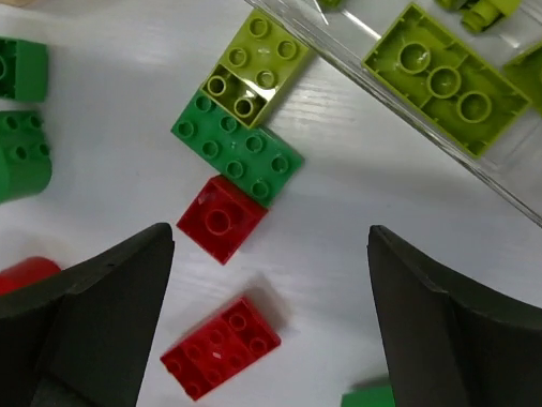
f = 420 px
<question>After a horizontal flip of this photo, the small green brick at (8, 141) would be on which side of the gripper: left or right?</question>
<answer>right</answer>
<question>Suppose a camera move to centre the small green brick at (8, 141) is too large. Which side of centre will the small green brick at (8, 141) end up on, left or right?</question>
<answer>right</answer>
